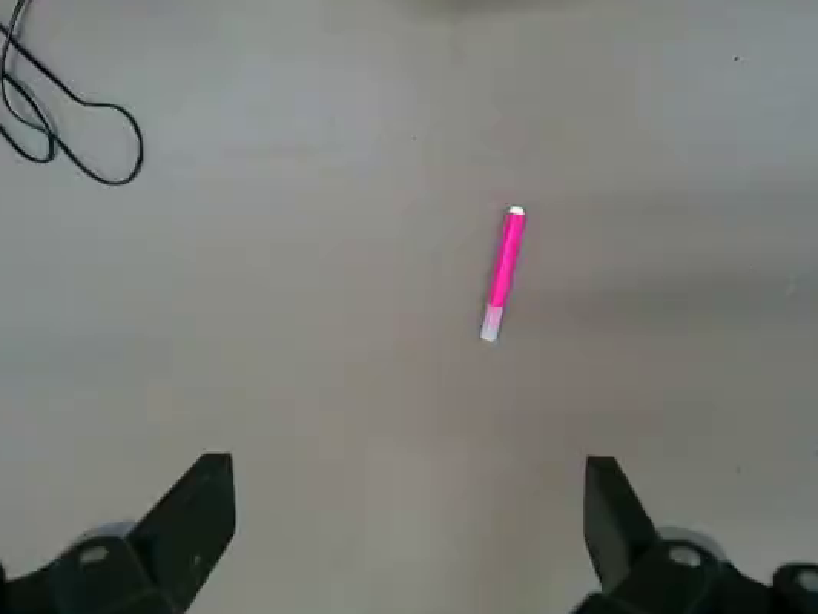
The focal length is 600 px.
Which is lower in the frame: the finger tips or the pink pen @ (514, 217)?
the finger tips
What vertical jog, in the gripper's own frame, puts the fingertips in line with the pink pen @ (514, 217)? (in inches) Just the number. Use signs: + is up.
2.0
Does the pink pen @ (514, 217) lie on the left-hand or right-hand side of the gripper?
right
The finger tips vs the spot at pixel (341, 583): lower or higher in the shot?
higher
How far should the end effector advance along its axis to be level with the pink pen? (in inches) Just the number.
16.2
